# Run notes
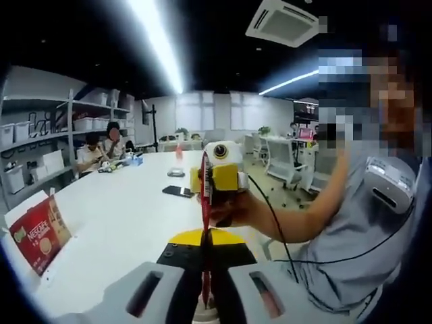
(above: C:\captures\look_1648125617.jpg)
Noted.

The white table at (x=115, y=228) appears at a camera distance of 371 mm.
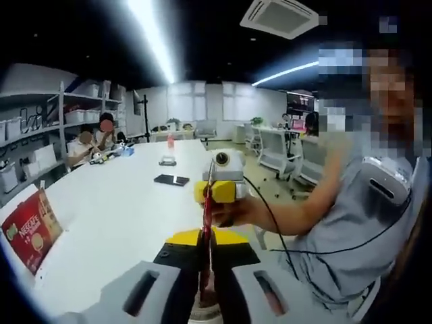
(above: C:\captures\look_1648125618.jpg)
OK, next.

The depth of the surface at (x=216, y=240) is 89 mm.
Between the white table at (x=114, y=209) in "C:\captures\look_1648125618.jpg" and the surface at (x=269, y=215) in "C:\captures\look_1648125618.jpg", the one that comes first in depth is the surface at (x=269, y=215) in "C:\captures\look_1648125618.jpg".
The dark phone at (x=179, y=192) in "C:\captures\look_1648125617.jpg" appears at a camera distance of 669 mm.
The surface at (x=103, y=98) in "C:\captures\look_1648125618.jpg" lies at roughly 2441 mm from the camera.
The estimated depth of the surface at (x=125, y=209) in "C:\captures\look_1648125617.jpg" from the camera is 499 mm.
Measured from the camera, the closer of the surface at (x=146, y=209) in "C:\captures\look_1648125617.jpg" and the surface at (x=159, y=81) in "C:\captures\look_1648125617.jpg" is the surface at (x=146, y=209) in "C:\captures\look_1648125617.jpg".
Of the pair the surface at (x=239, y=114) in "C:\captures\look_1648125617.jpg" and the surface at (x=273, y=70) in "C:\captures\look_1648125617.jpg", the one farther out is the surface at (x=239, y=114) in "C:\captures\look_1648125617.jpg".
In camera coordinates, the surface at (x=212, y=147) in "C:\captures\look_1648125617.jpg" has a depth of 246 mm.
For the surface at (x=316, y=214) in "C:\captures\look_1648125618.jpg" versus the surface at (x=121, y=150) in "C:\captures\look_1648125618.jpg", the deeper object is the surface at (x=121, y=150) in "C:\captures\look_1648125618.jpg".
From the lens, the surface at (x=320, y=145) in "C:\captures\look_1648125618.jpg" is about 1210 mm away.
